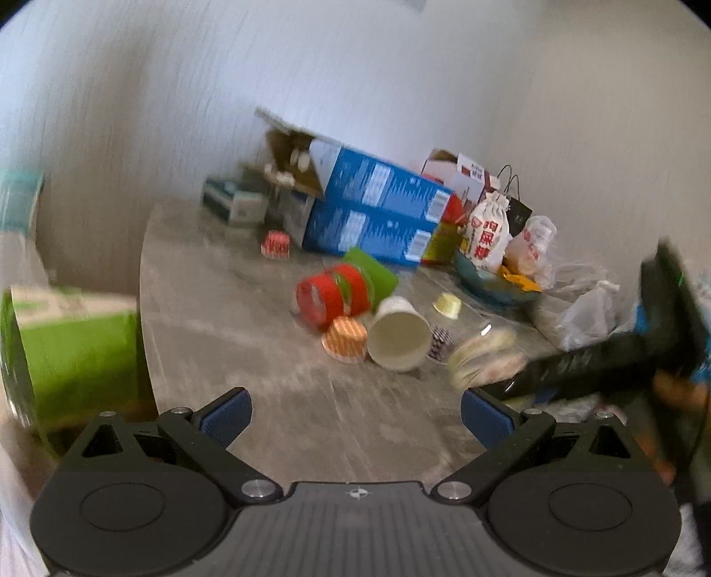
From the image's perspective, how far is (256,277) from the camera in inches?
17.80

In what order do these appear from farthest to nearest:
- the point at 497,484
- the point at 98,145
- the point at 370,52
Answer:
the point at 370,52
the point at 98,145
the point at 497,484

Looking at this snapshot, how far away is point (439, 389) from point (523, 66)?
129.5cm

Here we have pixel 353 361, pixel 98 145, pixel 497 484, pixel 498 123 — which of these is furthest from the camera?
pixel 498 123

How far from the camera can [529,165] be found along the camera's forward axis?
40.88 inches

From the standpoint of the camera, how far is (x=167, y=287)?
0.349 m

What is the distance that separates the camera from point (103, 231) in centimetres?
57.6

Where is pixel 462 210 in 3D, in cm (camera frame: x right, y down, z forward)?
(28.8, -28.3, 83.4)

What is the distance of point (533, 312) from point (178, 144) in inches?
35.99

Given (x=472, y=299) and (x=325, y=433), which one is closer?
(x=325, y=433)

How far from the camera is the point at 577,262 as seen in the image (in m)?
0.750

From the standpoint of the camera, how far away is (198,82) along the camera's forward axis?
519 millimetres

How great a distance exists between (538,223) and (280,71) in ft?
2.286

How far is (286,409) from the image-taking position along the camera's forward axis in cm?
26.7

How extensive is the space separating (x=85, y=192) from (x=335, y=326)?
2.140 feet

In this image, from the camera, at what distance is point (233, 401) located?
0.388ft

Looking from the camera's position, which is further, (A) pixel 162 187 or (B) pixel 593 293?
(B) pixel 593 293

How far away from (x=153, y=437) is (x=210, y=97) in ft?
2.437

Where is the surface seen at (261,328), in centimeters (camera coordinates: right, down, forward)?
(-10.2, 1.5, 35.3)

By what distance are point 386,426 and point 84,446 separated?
257mm

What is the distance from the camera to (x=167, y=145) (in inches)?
22.27

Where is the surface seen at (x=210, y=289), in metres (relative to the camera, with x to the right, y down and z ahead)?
(-0.179, -0.032, 0.383)

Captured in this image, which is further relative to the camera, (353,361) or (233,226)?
(233,226)
